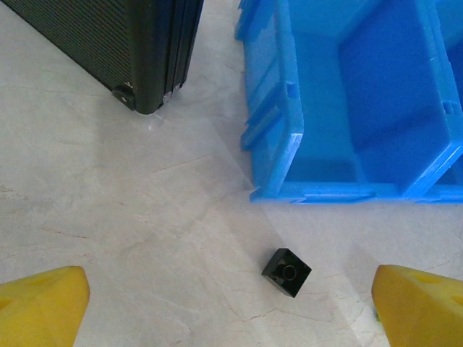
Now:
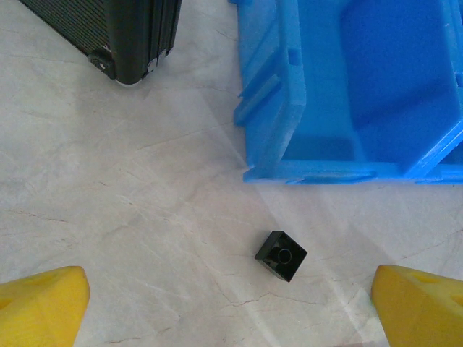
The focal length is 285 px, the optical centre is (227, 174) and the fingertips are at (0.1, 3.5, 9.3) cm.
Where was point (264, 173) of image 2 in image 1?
[269, 194]
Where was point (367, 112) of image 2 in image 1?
[366, 136]
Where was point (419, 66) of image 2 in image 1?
[410, 94]
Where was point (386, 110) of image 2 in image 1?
[383, 135]
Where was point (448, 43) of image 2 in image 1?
[435, 74]
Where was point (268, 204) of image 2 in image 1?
[274, 223]
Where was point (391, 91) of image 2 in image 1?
[386, 117]
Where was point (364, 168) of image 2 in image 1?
[363, 189]
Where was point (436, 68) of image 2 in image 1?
[425, 96]
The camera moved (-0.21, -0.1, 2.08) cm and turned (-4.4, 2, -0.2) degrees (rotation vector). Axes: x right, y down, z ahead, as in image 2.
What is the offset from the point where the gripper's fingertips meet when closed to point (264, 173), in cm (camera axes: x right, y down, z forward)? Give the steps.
In image 1: (269, 194)
Lens distortion: small
Without the rotation = (269, 194) rotated by (4.4, -2, 0.2) degrees = (259, 172)
Disparity in x = 259 − 264 = -5 px, too small to triangulate
Depth by eye ≈ 22.2 cm
Right of the camera = (x − centre x) × depth ÷ focal length = (264 − 227) × 22.2 ÷ 285 = 2.9 cm
Down from the camera = (y − centre y) × depth ÷ focal length = (173 − 174) × 22.2 ÷ 285 = -0.1 cm
Offset = (right, down, depth) − fingertips = (2.9, -0.1, 22.2) − (0.1, 3.5, 9.3) = (2.8, -3.6, 12.9) cm
Between the fingers? no
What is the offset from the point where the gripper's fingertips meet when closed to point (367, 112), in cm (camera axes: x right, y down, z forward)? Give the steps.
In image 1: (366, 136)
Lens distortion: small
Without the rotation = (366, 136) rotated by (4.4, -2, 0.2) degrees = (356, 115)
Disparity in x = 356 − 367 = -11 px
Pixels from centre = 356 − 227 = 129 px
Depth = (focal length × move right − pixels from centre × move ahead) ÷ disparity = (285 × (-0.21) − 129 × 2.08) ÷ (-11) = (-59.85 − 268.32) ÷ (-11) = -328.17 ÷ (-11) = 29.8 cm
Right of the camera ≈ 14.8 cm
Down from the camera ≈ -6.6 cm
Offset = (right, down, depth) − fingertips = (14.8, -6.6, 29.8) − (0.1, 3.5, 9.3) = (14.7, -10.1, 20.5) cm
Between the fingers? no
